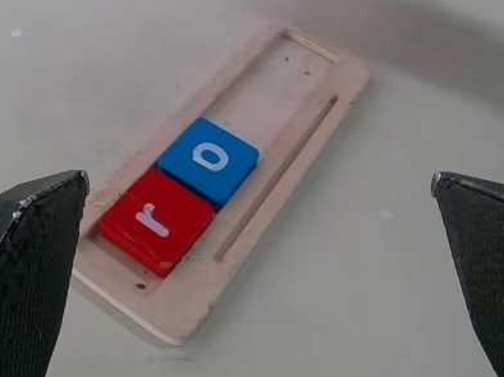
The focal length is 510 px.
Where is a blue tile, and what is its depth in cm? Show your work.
Position in the image: (209, 159)
Edges: (178, 139), (242, 182)
Size in pixels = √((242 − 178)² + (182 − 139)²) = 77 px
True size ≈ 3.1 cm
Depth = focal length × true size ÷ size in pixels = 510 × 3.1 ÷ 77 = 20.5 cm
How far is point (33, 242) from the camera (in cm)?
7.5
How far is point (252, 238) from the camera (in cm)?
18.9
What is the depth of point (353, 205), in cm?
20.7
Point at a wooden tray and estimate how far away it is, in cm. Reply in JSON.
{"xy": [285, 91], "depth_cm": 23.9}
